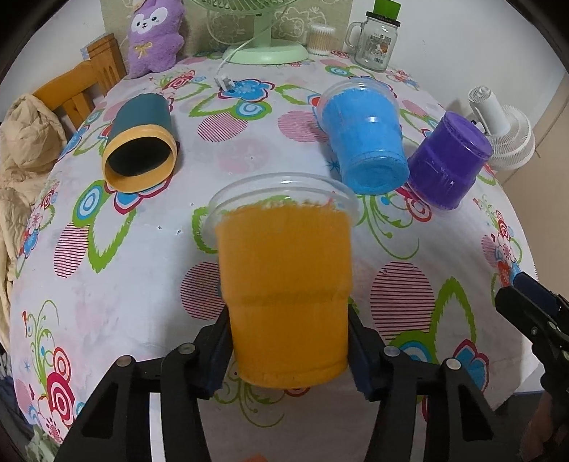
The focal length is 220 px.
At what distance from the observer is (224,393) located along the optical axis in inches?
4.02

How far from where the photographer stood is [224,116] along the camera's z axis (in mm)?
224

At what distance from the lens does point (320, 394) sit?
0.105 m

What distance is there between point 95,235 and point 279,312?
183mm

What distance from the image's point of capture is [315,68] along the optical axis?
32.3 cm

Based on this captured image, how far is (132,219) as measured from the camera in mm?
155

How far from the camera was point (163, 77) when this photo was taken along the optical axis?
12.11 inches

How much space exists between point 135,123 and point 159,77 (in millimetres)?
313

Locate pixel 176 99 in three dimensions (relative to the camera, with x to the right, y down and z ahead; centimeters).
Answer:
(-15.4, -19.2, 25.2)

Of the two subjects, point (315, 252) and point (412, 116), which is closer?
point (315, 252)

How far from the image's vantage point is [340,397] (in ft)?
0.341

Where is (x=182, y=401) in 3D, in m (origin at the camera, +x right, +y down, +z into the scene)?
(-0.031, 0.050, 0.047)

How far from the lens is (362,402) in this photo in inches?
3.99

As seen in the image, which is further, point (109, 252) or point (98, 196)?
point (98, 196)

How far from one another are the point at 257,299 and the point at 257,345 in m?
0.020

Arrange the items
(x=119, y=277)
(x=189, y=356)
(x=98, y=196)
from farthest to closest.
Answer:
1. (x=98, y=196)
2. (x=119, y=277)
3. (x=189, y=356)

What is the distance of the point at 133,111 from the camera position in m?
0.147

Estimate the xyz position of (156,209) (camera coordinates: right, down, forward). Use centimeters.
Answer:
(-10.5, -1.9, 16.0)

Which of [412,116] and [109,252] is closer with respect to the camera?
[109,252]

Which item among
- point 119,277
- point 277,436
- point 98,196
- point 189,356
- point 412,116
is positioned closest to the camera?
point 189,356

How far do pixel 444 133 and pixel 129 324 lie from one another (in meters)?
0.274

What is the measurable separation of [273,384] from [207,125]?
0.241 metres

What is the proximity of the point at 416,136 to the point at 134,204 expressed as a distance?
33.1cm
